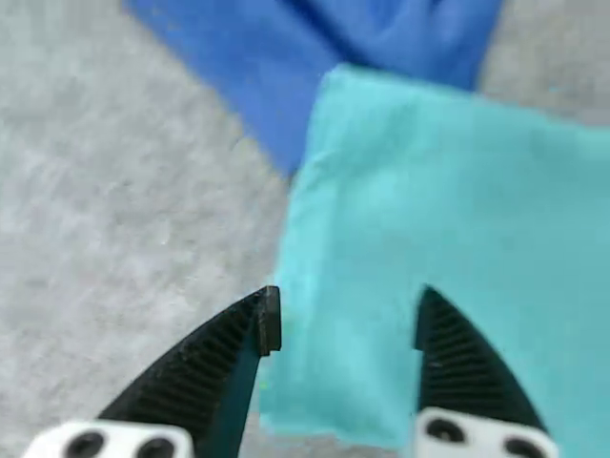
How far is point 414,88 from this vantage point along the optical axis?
0.135 m

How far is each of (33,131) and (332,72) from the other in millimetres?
108

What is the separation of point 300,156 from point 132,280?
0.083 m

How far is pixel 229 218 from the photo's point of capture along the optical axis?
0.165m

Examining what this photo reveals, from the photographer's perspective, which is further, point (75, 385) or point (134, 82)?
point (75, 385)

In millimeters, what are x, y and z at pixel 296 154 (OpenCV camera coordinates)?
(1, -24, 146)

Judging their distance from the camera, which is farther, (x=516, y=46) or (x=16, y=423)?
(x=16, y=423)

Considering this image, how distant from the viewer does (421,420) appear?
76mm

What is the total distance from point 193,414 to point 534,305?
0.463ft

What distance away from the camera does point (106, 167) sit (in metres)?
0.160

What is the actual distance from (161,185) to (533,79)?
0.462 ft

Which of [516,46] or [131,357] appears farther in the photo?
[131,357]

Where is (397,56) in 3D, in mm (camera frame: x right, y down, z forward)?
(30, -49, 128)

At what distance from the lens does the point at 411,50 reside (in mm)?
126

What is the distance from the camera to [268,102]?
0.481 feet

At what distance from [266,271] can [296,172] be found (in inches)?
1.60

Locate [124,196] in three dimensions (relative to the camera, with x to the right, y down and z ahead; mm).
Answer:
(-64, -11, 163)

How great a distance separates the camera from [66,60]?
0.497 feet

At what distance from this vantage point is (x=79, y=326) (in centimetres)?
17.4

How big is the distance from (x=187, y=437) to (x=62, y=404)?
0.461 feet

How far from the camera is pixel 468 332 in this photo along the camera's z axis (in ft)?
0.344
